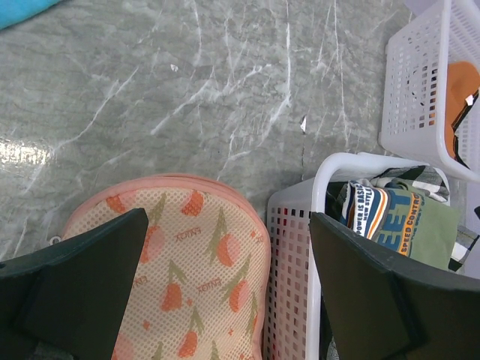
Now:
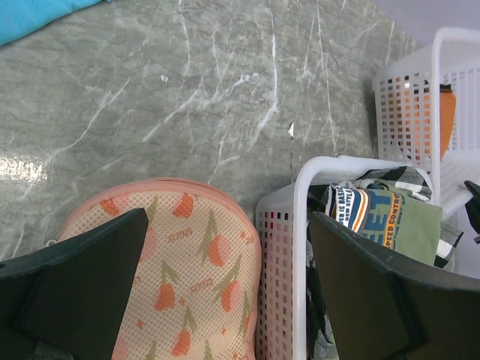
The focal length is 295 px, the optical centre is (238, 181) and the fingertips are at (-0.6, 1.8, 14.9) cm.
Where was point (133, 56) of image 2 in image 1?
[142, 43]
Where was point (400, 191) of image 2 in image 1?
[419, 191]
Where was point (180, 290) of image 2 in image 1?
[187, 290]
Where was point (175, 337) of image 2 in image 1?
[181, 338]
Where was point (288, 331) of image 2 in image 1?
[300, 331]
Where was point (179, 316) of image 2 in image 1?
[186, 316]
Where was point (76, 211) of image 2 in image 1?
[81, 208]
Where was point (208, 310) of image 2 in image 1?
[216, 311]
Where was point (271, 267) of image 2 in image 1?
[283, 265]
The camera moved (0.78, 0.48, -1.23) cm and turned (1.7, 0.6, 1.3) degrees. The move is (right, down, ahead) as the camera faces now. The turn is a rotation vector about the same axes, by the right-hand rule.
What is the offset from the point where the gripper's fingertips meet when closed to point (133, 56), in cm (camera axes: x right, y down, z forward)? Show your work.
Match in image 1: (142, 43)
Lens distortion: small
Corrected for the turn = (142, 43) rotated by (-1.7, -0.6, -1.3) degrees = (137, 55)
Shift in x = 137 - 133 = 4 px, too small to triangulate
Depth ≈ 26.7 cm
Right of the camera ≈ -9.6 cm
Down from the camera ≈ -11.5 cm
From the fingertips = (right, down, depth) - fingertips = (-9.6, -11.5, 26.7) - (-0.6, 1.8, 14.9) = (-9.0, -13.3, 11.8) cm
Between the fingers? no
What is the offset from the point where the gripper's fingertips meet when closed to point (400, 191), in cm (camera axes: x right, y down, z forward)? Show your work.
Match in image 1: (419, 191)
Lens distortion: small
Corrected for the turn = (419, 191) rotated by (-1.7, -0.6, -1.3) degrees = (415, 196)
Shift in x = 415 - 400 = 15 px
Pixels from centre = 415 - 238 = 177 px
Depth = (focal length × move right - pixels from centre × move ahead) / shift = (295 × 0.78 - 177 × (-1.23)) / 15 = (230.1 - (-217.71)) / 15 = 447.81 / 15 = 29.9 cm
Right of the camera ≈ 16.6 cm
Down from the camera ≈ 1.0 cm
From the fingertips = (right, down, depth) - fingertips = (16.6, 1.0, 29.9) - (-0.6, 1.8, 14.9) = (17.2, -0.8, 15.0) cm
Between the fingers? no
